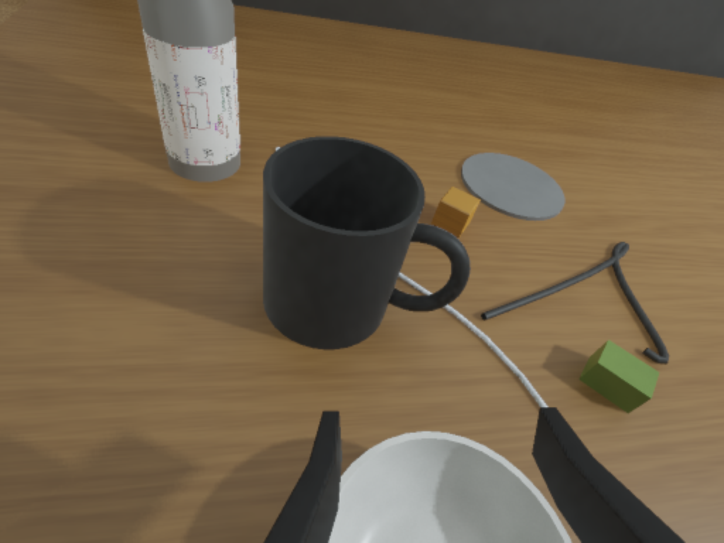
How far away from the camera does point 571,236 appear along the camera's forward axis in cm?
36.6

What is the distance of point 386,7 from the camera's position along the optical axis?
63.7 centimetres

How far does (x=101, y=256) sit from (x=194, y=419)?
12.9 centimetres

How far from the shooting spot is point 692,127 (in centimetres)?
59.8

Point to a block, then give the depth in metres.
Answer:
(620, 376), 0.244 metres

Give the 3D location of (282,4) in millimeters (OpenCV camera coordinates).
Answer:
(-118, -394, 615)

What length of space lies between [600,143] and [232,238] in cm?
45.8

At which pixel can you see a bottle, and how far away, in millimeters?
(195, 84), 273 millimeters

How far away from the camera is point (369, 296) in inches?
8.56

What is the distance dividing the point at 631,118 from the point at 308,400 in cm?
61.2

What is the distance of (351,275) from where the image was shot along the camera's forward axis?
19.8cm

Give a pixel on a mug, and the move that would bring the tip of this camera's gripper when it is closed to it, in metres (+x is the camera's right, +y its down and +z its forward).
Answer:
(338, 266), offset (-0.035, -0.055, 0.059)

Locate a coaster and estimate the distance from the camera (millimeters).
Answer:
[512, 187], 396 millimeters

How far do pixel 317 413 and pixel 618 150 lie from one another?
0.49 m

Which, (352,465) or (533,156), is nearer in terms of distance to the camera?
(352,465)

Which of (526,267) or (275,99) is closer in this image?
(526,267)

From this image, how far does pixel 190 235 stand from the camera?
28.8cm

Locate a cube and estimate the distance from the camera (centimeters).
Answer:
[456, 211], 32.3 centimeters

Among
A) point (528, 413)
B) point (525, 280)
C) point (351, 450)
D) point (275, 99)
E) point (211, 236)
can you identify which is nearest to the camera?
point (351, 450)

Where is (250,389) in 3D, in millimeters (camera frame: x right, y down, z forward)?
(-59, 63, 221)

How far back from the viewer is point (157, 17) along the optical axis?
24.5 centimetres

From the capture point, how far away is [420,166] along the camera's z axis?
1.314ft
